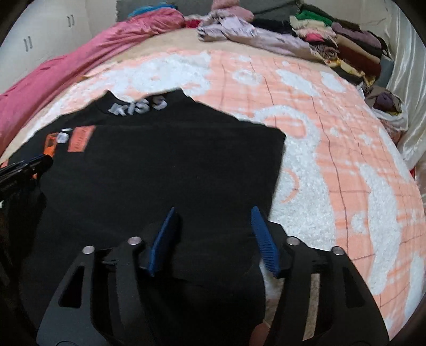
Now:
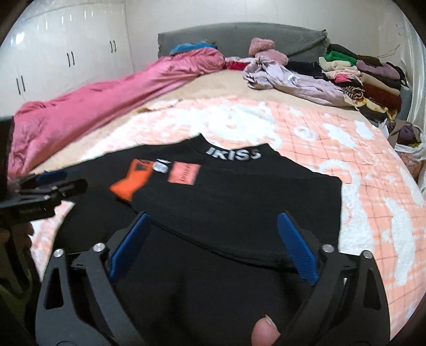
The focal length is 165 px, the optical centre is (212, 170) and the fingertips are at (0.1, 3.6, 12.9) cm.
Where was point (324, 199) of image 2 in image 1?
[248, 158]
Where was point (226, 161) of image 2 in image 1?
[126, 117]
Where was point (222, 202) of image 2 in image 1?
[102, 169]
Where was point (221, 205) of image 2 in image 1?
[101, 173]
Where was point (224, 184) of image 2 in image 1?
[111, 145]
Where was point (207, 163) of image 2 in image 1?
[105, 123]
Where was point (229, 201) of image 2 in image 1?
[109, 167]
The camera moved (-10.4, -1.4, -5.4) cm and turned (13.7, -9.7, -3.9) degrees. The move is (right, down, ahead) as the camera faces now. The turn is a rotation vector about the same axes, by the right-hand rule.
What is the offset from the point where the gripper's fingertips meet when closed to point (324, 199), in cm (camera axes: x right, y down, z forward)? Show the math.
Same point in image 1: (248, 158)
Lens distortion: too large to triangulate
Estimated depth ~ 19.4 cm
Right of the camera ~ 15.9 cm
Down from the camera ~ 4.2 cm
From the fingertips = (right, down, depth) - fingertips = (15.9, 4.2, 19.4) - (0.1, 3.6, 12.9) = (15.8, 0.6, 6.5) cm
Between the fingers? no
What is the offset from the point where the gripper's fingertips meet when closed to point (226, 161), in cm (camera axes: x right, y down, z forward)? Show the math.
Same point in image 1: (126, 117)
Lens distortion: too large to triangulate
Estimated depth ~ 27.5 cm
Right of the camera = (x - centre x) * depth / focal length = (226 - 212) * 27.5 / 165 = 2.3 cm
Down from the camera = (y - centre y) * depth / focal length = (161 - 170) * 27.5 / 165 = -1.5 cm
From the fingertips = (right, down, depth) - fingertips = (2.3, -1.5, 27.5) - (0.1, 3.6, 12.9) = (2.2, -5.1, 14.6) cm
Between the fingers? no
